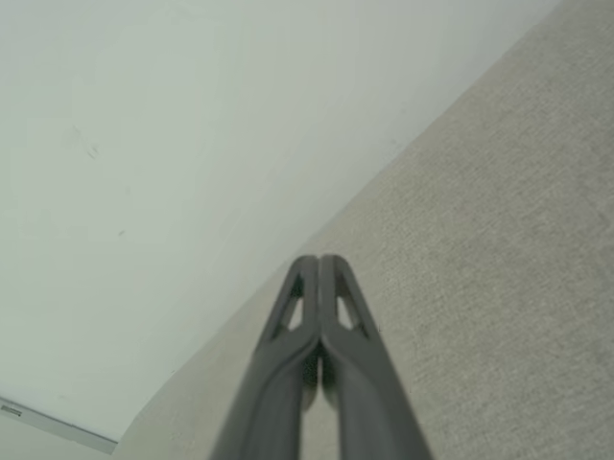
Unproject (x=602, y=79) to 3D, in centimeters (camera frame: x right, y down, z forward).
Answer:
(16.5, -8.4, 25.6)

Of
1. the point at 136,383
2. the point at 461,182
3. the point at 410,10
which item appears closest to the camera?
the point at 461,182

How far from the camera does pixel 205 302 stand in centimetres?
78.8

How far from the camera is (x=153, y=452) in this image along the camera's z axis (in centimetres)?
54.0

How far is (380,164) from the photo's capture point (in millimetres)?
625

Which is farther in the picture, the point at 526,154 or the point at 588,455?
the point at 526,154

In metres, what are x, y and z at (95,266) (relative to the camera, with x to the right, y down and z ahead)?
(-0.341, 0.059, 0.756)

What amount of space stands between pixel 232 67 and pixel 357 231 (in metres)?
0.285

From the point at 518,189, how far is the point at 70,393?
3.269 ft

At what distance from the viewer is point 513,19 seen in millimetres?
517

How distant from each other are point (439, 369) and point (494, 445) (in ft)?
0.165

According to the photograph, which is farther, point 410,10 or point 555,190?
point 410,10

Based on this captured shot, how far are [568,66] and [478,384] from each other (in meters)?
0.210

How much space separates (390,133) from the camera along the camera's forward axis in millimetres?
601

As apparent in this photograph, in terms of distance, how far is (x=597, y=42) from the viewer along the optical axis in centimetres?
27.9

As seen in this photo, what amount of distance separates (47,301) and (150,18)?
529mm

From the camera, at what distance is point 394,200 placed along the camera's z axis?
1.249ft

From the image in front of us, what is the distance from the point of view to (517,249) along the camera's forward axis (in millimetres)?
236

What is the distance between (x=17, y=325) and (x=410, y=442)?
0.969m

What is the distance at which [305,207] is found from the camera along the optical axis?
2.196 feet

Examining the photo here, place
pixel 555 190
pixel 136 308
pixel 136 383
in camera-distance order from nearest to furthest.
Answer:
pixel 555 190 < pixel 136 308 < pixel 136 383

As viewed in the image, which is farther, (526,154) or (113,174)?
(113,174)

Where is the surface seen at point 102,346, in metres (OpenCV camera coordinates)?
(-0.381, 0.217, 0.868)
